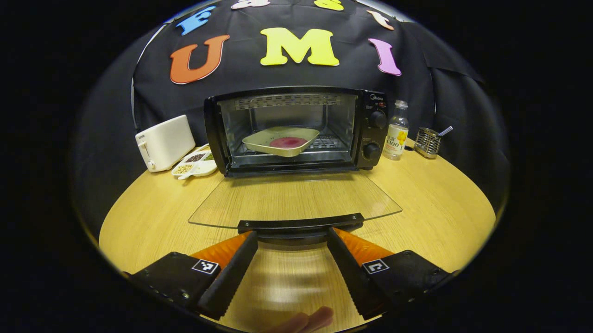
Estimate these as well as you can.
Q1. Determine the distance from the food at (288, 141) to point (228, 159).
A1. 14.1 cm

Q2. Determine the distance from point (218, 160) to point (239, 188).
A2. 8.1 cm

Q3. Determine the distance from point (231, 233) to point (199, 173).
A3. 22.3 cm

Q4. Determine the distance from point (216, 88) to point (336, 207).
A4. 65.5 cm

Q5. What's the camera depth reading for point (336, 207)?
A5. 23.4 cm

